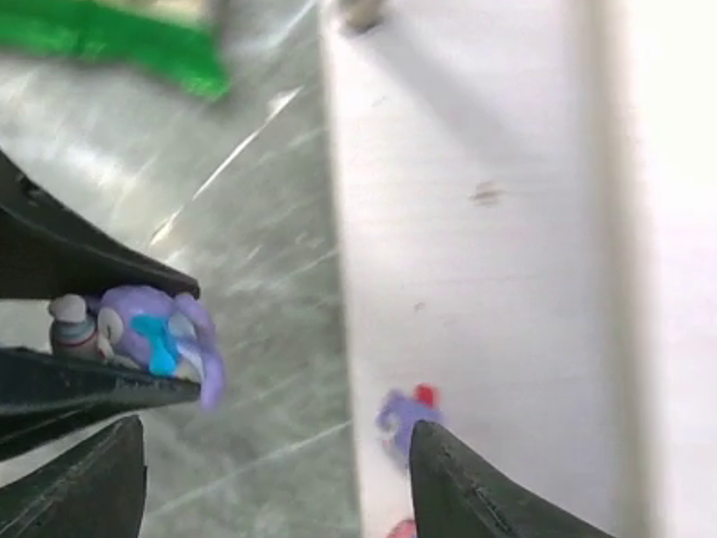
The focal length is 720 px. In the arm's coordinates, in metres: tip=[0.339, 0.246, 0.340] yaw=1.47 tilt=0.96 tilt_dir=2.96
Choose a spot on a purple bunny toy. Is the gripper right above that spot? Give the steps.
Purple bunny toy: at (162, 334)
Spot straight below the gripper: (243, 415)
Gap right in the picture ~ -0.032 m
Gap up in the picture ~ 0.030 m
Picture right, in the arm's axes = (cos(yaw), sin(yaw)) = (cos(1.47), sin(1.47)) = (0.101, 0.995)
Picture up, in the arm's axes = (-sin(yaw), cos(yaw)) = (-0.995, 0.101)
Move = gap right * picture right + gap up * picture up = -0.032 * (0.101, 0.995) + 0.030 * (-0.995, 0.101) = (-0.033, -0.029) m
Goal = tip + move = (0.339, 0.246) + (-0.033, -0.029) = (0.306, 0.217) m
Length of the move = sqrt((-0.033)**2 + (-0.029)**2) = 0.044 m
Lined up (within 0.02 m)? 0.044 >= 0.02, so no
